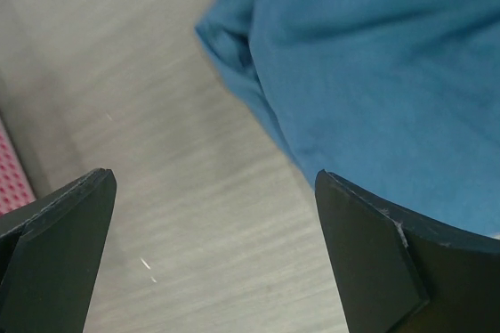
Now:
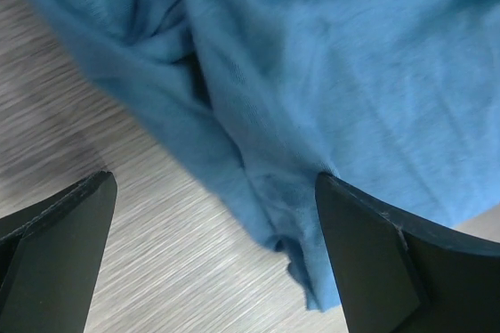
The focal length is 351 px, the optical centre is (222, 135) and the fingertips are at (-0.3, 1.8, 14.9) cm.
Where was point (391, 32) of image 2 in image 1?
[385, 60]
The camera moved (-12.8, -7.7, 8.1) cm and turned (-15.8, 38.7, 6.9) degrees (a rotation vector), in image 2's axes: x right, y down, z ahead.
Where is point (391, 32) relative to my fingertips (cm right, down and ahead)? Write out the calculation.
Same point in image 1: (385, 60)
Lens distortion: small
With the camera's turn undone = (385, 60) rotated by (15.8, -38.7, -6.9) degrees = (121, -51)
Shift in x = 121 - 391 = -270 px
Pixels from centre = 121 - 222 = -101 px
Depth = (focal length * move right - pixels from centre * move ahead) / shift = (351 * (-12.8) - (-101) * 8.1) / (-270) = (-4492.8 - (-818.1)) / (-270) = -3674.7 / (-270) = 13.6 cm
Right of the camera = (x - centre x) * depth / focal length = (391 - 222) * 13.6 / 351 = 6.5 cm
Down from the camera = (y - centre y) * depth / focal length = (32 - 135) * 13.6 / 351 = -4.0 cm
From the fingertips = (right, down, depth) - fingertips = (6.5, -4.0, 13.6) - (-0.3, 1.8, 14.9) = (6.8, -5.8, -1.3) cm
If I closed now, would that point be between the fingertips? no
